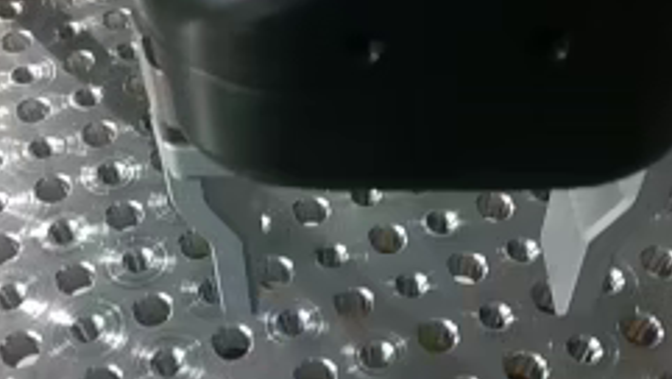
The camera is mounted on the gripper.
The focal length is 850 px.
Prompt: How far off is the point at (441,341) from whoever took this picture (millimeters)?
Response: 184 mm.

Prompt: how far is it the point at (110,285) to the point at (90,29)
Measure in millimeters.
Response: 89 mm.

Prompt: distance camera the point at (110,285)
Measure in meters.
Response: 0.192 m.

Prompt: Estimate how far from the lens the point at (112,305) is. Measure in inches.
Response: 7.4 in.

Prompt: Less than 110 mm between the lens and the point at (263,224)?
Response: Nope.

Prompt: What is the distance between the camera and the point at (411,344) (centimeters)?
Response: 18.2 cm.

